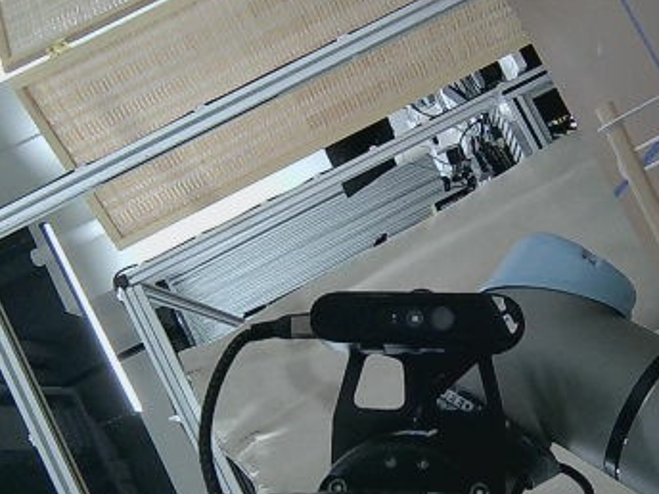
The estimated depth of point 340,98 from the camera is 185 cm.
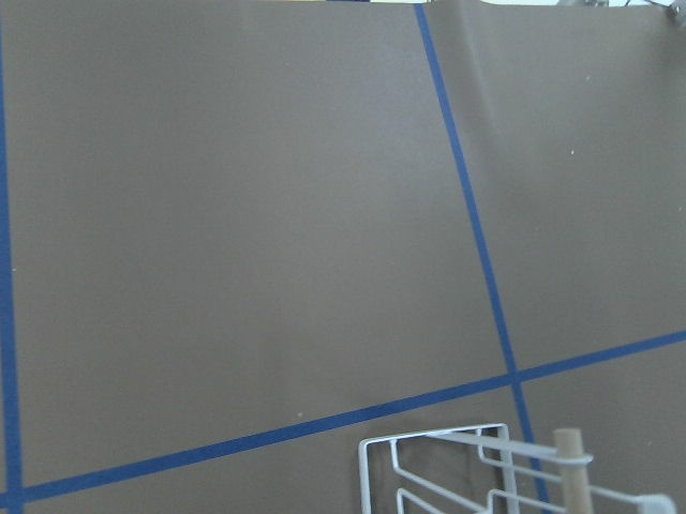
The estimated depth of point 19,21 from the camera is 42 cm.
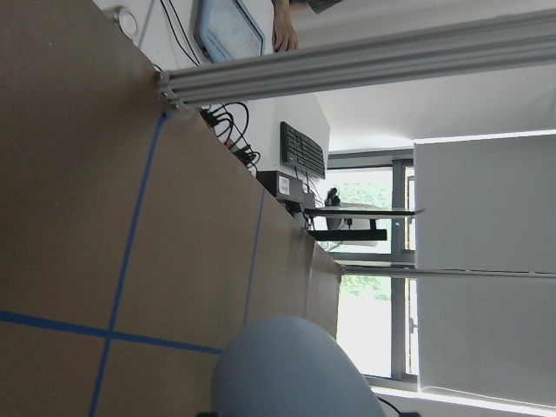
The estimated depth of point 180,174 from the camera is 68 cm.
